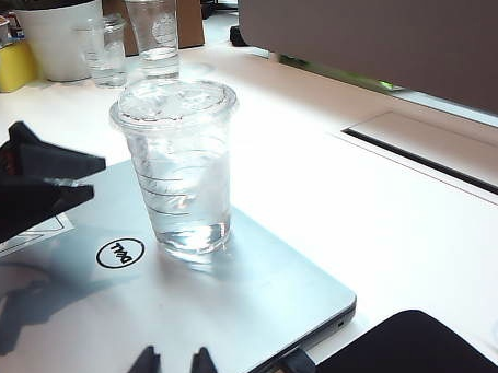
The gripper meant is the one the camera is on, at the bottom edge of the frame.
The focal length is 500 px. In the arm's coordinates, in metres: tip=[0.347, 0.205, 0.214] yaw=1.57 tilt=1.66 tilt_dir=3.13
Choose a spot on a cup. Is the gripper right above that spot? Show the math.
Cup: pixel (181, 175)
Going straight down, the gripper lands: below the image
Gap right in the image ≈ -0.031 m
Gap up in the image ≈ 0.256 m
Image right, in the arm's axes = (cos(yaw), sin(yaw)) = (cos(1.57), sin(1.57)) = (0.001, 1.000)
Image up, in the arm's axes = (-sin(yaw), cos(yaw)) = (-1.000, 0.001)
Move = gap right × image right + gap up × image up = -0.031 × (0.001, 1.000) + 0.256 × (-1.000, 0.001) = (-0.256, -0.031) m
Goal = tip + move = (0.347, 0.205) + (-0.256, -0.031) = (0.091, 0.174) m
Length of the move = √((-0.256)² + (-0.031)²) = 0.258 m
Lined up (within 0.02 m)? 0.258 ≥ 0.02, so no
